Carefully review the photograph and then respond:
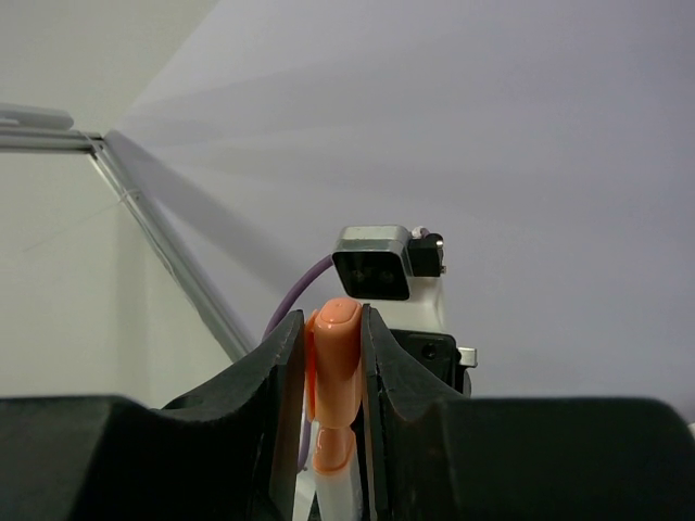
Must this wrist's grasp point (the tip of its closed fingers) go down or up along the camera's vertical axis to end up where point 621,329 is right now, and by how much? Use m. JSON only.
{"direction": "down", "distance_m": 0.073}

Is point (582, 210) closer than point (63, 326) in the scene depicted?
Yes

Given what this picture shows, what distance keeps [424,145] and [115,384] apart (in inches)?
26.94

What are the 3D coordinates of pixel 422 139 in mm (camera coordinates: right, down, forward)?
(104, -177, 612)

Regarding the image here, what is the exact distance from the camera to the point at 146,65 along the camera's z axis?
2.267 ft

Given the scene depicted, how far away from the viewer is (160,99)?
714mm

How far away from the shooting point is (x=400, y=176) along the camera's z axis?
25.03 inches

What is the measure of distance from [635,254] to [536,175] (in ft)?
0.549

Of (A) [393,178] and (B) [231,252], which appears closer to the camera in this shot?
(A) [393,178]

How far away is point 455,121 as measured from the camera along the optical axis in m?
0.594

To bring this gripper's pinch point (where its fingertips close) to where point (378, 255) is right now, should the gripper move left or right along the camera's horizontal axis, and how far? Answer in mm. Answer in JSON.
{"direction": "right", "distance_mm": 21}

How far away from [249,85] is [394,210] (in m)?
0.300

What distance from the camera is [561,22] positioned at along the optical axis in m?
0.528

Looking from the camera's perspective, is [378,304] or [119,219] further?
[119,219]

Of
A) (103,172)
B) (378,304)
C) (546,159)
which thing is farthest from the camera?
(103,172)

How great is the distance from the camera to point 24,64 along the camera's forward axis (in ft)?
2.542

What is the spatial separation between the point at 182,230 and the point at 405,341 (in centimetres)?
65.4

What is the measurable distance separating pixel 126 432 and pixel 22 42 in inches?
40.10

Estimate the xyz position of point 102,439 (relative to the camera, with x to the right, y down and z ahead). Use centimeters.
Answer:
(-1.9, 1.3, 3.2)

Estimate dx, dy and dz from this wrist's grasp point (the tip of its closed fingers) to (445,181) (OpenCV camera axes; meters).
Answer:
(0.144, -0.137, 0.470)

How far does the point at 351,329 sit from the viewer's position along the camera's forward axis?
0.123 metres

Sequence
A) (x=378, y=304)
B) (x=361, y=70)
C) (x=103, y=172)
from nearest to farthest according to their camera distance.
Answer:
(x=378, y=304) < (x=361, y=70) < (x=103, y=172)

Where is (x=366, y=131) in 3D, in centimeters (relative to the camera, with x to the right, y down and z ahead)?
(2.5, -19.5, 63.4)

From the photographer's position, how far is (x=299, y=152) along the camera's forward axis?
672mm

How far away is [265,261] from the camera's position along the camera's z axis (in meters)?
0.739

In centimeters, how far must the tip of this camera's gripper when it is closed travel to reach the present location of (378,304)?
11.1

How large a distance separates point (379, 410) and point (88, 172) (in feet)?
2.756
